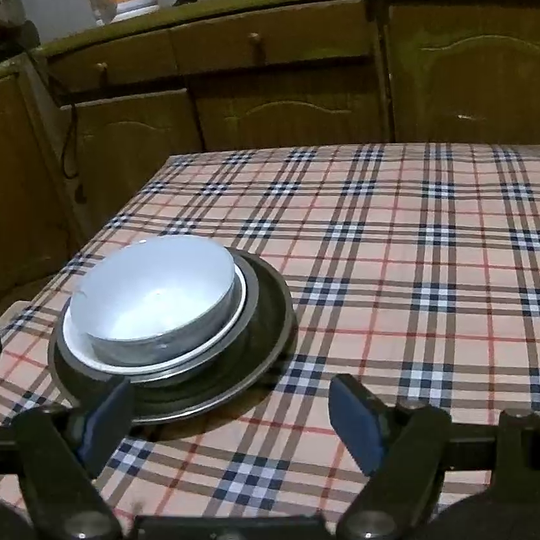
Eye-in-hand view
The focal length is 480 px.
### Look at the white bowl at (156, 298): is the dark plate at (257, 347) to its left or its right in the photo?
Right

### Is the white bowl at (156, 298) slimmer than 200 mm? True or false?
True

